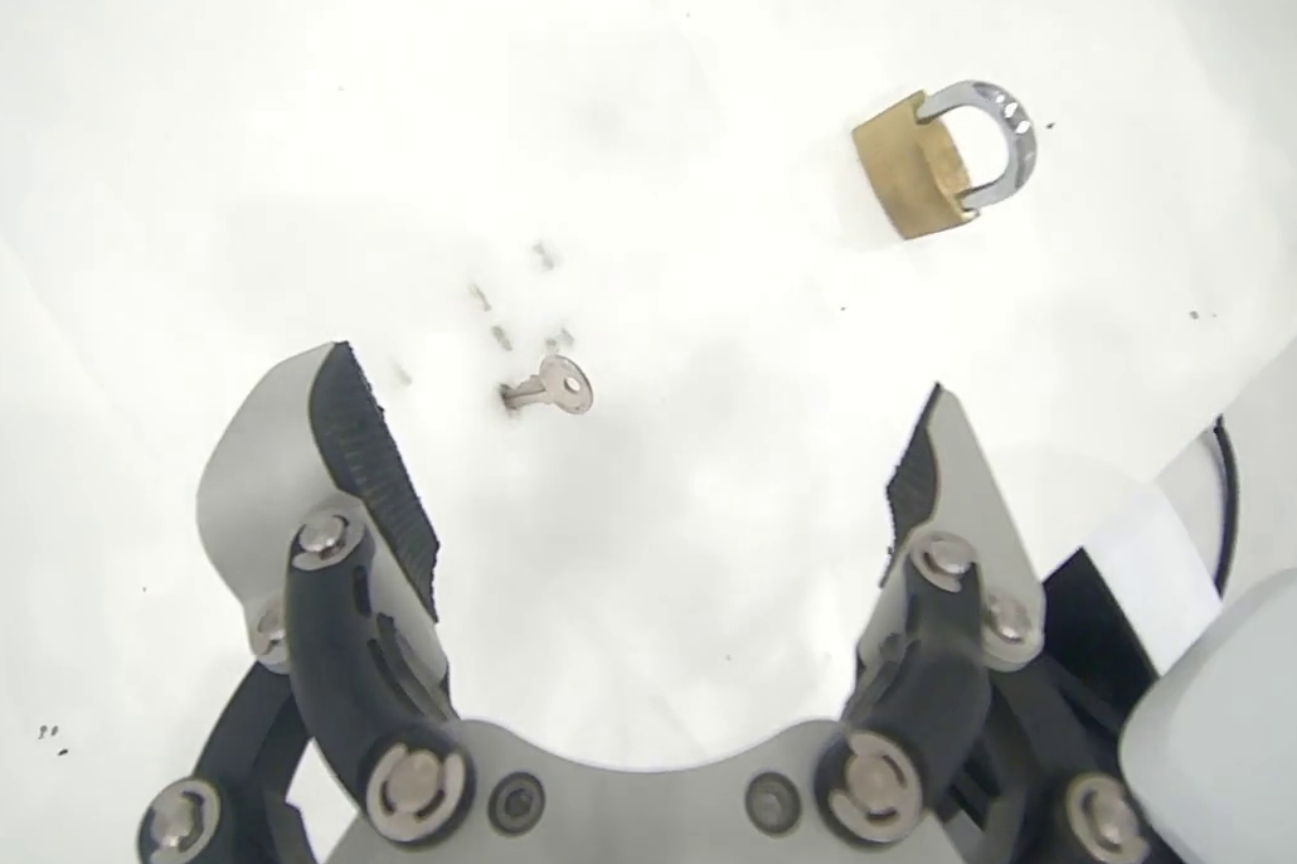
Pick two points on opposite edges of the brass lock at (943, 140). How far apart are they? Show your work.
Real span ~ 4.3 cm
Edge pixels: (917, 93), (981, 208)
Span in pixels = sqrt((981 - 917)**2 + (208 - 93)**2) = 132 px
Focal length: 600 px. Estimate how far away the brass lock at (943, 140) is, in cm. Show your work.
Depth = focal length * real span / span in pixels = 600 * 4.3 / 132 = 19.5 cm
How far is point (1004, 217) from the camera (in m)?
0.235
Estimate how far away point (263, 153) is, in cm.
17.4
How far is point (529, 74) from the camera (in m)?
0.190
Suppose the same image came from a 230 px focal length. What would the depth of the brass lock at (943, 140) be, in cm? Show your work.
Depth = focal length * real span / span in pixels = 230 * 4.3 / 132 = 7.5 cm
